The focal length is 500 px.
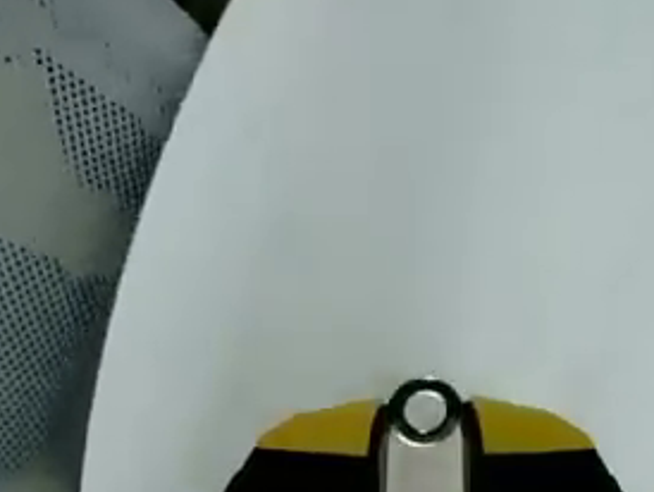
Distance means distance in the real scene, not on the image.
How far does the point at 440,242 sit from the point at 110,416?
0.454 feet

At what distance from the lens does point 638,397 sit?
5.89 inches

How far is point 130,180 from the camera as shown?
0.21 metres

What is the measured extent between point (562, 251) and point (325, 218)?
0.09m

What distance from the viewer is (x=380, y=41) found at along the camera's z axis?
7.54 inches

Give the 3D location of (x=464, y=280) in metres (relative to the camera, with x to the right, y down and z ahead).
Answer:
(0.046, 0.012, 0.167)

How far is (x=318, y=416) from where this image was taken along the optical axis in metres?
0.10

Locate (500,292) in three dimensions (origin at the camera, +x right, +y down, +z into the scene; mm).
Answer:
(58, 17, 165)

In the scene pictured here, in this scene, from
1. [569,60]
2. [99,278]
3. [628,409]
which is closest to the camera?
[628,409]

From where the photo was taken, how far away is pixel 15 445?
0.18 metres

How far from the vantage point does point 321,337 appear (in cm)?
16.9

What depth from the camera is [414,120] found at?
0.598ft

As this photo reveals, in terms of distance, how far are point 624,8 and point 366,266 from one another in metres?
0.17

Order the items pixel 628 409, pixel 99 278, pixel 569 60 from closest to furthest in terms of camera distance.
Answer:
pixel 628 409 < pixel 569 60 < pixel 99 278

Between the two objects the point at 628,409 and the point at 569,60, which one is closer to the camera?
the point at 628,409

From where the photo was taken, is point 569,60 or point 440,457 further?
point 569,60

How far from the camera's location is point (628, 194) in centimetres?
16.5

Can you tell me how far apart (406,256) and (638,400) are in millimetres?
99

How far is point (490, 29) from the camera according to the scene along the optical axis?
0.19 meters

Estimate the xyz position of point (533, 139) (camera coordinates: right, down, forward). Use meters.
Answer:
(0.077, -0.039, 0.175)

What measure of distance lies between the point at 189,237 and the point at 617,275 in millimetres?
156

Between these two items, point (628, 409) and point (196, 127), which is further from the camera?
point (196, 127)
